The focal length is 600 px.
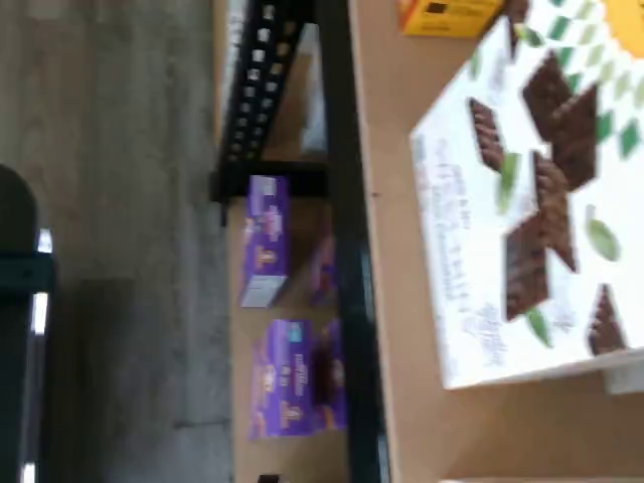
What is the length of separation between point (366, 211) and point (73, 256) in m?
0.81

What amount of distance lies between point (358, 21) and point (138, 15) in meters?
0.98

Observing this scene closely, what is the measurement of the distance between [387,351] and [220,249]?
81.0cm

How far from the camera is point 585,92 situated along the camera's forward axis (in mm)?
200

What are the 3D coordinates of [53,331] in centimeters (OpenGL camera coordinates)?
(-43.8, -12.5, -96.6)

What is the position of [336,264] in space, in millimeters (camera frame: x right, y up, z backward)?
(4, -7, -376)

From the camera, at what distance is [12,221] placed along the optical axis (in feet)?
2.18

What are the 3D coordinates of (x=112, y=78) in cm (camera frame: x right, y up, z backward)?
(-40.6, 32.2, -113.6)

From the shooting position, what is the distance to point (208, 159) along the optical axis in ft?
3.71

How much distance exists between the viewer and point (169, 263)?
1047 millimetres

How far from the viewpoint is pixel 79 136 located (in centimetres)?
108.3

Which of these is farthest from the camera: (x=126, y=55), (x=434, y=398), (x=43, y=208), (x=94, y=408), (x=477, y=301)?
(x=126, y=55)

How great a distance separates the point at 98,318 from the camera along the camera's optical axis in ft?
3.24

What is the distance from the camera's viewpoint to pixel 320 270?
3.064 ft

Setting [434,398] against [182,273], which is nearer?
[434,398]

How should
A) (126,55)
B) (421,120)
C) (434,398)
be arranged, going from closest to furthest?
(434,398)
(421,120)
(126,55)

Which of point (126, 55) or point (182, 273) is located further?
point (126, 55)

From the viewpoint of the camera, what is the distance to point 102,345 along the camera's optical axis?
3.202 ft

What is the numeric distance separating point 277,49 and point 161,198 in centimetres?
47.9

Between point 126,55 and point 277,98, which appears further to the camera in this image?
point 126,55

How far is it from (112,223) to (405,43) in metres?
0.80

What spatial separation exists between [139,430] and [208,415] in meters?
0.11

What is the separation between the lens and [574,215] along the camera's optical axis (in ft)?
0.67
